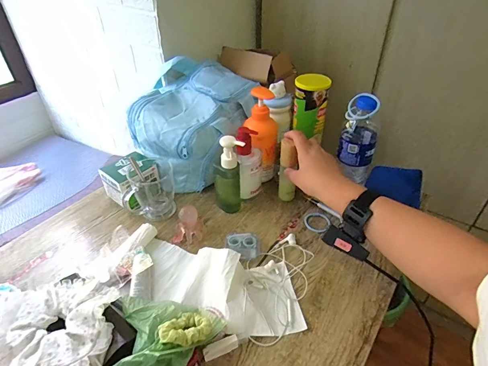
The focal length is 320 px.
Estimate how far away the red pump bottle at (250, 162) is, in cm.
63.1
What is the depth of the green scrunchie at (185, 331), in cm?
40.7
